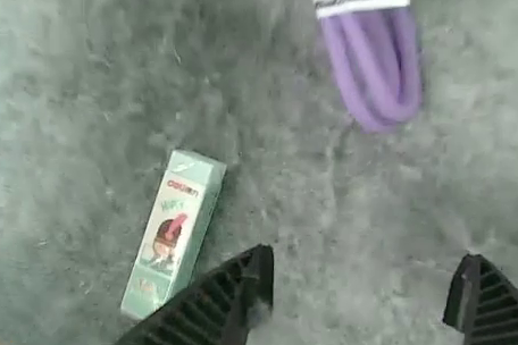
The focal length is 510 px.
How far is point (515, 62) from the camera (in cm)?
17.6
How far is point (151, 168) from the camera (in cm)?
19.4
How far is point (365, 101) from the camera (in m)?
0.173
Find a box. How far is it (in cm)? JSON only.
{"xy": [191, 184], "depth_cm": 18.3}
